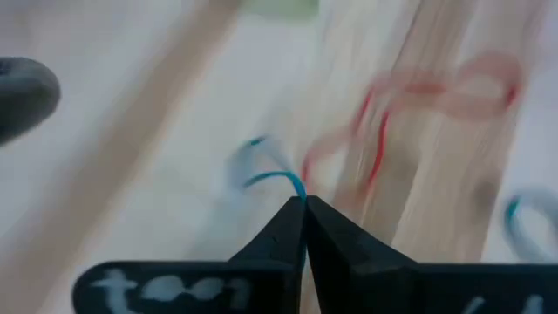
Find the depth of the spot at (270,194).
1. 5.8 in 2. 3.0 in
1
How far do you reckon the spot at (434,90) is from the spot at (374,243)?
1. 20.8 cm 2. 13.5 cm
2
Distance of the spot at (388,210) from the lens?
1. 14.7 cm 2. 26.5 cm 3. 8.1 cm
1
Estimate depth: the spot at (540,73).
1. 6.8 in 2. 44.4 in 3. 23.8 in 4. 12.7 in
1
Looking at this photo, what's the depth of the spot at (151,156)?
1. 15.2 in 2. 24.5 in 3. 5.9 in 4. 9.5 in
3
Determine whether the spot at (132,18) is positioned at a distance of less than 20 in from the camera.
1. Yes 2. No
1
